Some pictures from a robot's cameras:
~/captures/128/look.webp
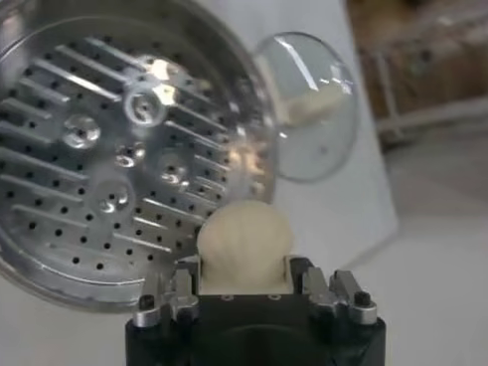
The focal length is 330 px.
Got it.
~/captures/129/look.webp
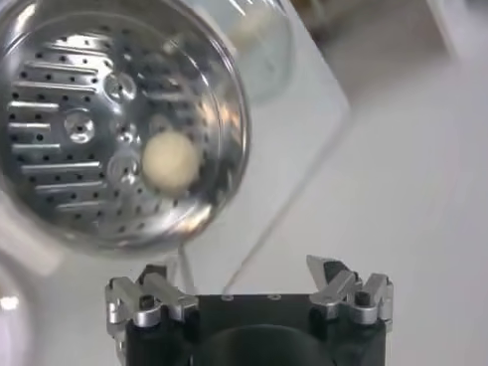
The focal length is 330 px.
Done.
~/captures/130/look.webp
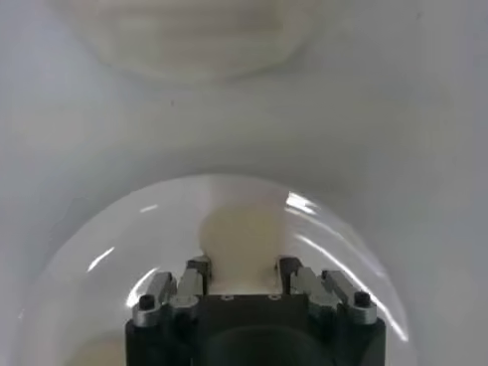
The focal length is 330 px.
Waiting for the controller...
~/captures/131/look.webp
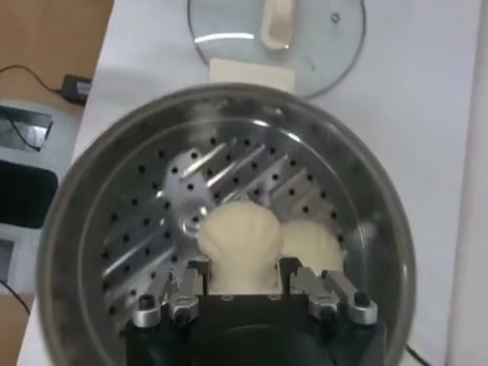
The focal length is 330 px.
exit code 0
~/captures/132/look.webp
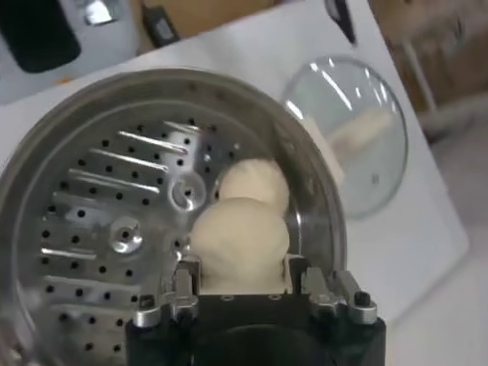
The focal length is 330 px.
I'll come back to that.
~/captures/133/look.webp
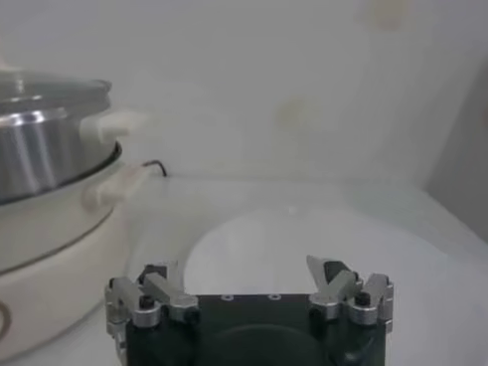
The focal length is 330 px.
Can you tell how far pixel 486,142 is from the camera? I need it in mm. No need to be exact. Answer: It's 667 millimeters away.
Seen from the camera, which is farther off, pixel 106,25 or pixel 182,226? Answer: Pixel 106,25 lies farther out.
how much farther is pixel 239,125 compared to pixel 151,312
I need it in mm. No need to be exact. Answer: About 524 millimeters further away.
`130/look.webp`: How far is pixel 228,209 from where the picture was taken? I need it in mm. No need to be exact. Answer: Pixel 228,209 sits about 264 millimeters away.
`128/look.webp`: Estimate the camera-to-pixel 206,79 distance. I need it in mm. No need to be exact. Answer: Roughly 394 millimeters from the viewpoint.
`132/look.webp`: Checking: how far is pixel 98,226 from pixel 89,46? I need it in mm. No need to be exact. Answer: Around 807 millimeters.
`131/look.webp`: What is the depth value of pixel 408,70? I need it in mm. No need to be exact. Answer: About 541 millimeters.
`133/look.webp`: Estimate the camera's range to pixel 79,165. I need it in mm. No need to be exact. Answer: Roughly 274 millimeters from the viewpoint.
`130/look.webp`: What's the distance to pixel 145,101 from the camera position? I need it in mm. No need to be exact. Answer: Somewhere near 281 millimeters.
